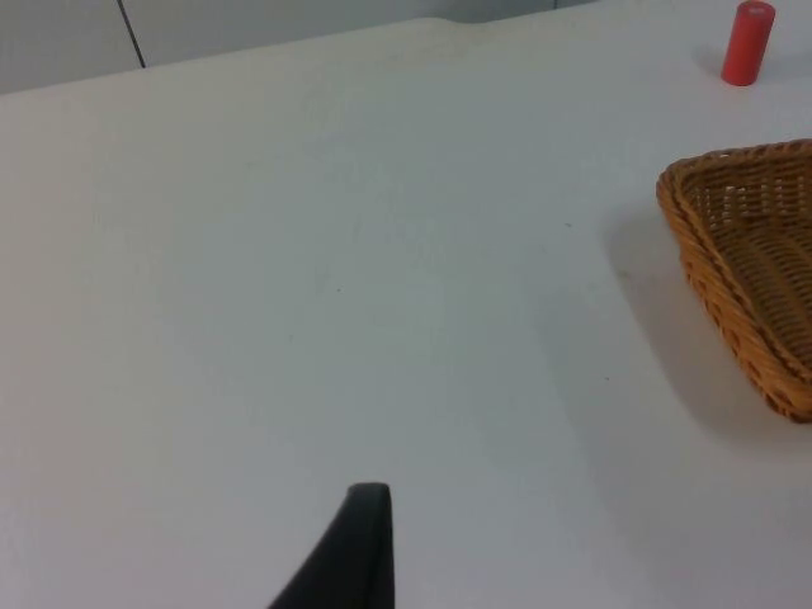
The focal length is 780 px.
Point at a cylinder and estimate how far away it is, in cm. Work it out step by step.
Position in the image: (747, 43)
Endpoints: (730, 38), (765, 47)
Apparent span = √((765 - 730)² + (47 - 38)²) = 36 px
True span ≈ 2.9 cm
Depth = focal length × true span / apparent span = 780 × 2.9 / 36 = 62.8 cm
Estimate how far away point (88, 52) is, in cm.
74.6
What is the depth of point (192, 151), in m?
0.661
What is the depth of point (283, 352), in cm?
51.1
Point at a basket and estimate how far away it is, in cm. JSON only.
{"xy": [711, 272], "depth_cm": 44.7}
